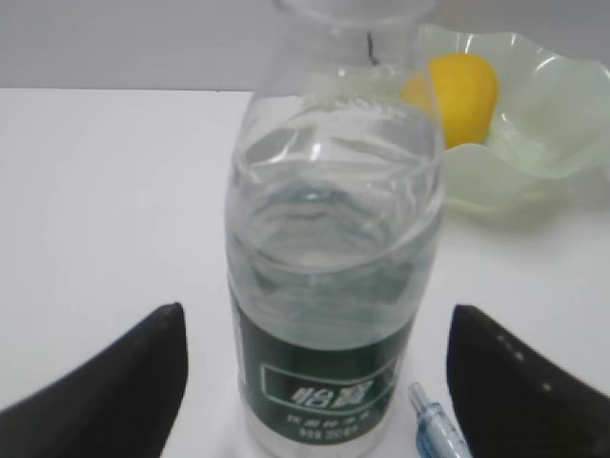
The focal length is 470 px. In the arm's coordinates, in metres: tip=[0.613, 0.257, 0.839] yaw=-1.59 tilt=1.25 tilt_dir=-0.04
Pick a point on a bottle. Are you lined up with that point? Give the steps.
Bottle: at (335, 286)
Spot straight below the gripper: (316, 350)
Gap right in the picture ≈ 0.003 m
Gap up in the picture ≈ 0.006 m
Picture right, in the arm's axes = (cos(yaw), sin(yaw)) = (cos(-1.59), sin(-1.59)) = (-0.019, -1.000)
Picture up, in the arm's axes = (-sin(yaw), cos(yaw)) = (1.000, -0.019)
Move = gap right * picture right + gap up * picture up = 0.003 * (-0.019, -1.000) + 0.006 * (1.000, -0.019) = (0.006, -0.003) m
Goal = tip + move = (0.613, 0.257) + (0.006, -0.003) = (0.619, 0.254) m
Length of the move = sqrt(0.006^2 + (-0.003)^2) = 0.007 m
Lined up (within 0.02 m)? 0.007 < 0.02, so yes
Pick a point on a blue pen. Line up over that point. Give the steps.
Blue pen: at (439, 439)
Spot straight below the gripper: (316, 350)
Gap right in the picture ≈ 0.051 m
Gap up in the picture ≈ 0.013 m (measured parallel to the ground, though from here the point appears below the landing spot)
Picture right, in the arm's axes = (cos(yaw), sin(yaw)) = (cos(-1.59), sin(-1.59)) = (-0.019, -1.000)
Picture up, in the arm's axes = (-sin(yaw), cos(yaw)) = (1.000, -0.019)
Move = gap right * picture right + gap up * picture up = 0.051 * (-0.019, -1.000) + 0.013 * (1.000, -0.019) = (0.012, -0.051) m
Goal = tip + move = (0.613, 0.257) + (0.012, -0.051) = (0.625, 0.206) m
Length of the move = sqrt(0.012^2 + (-0.051)^2) = 0.052 m
Lined up before the move (within 0.02 m)? 0.052 >= 0.02, so no
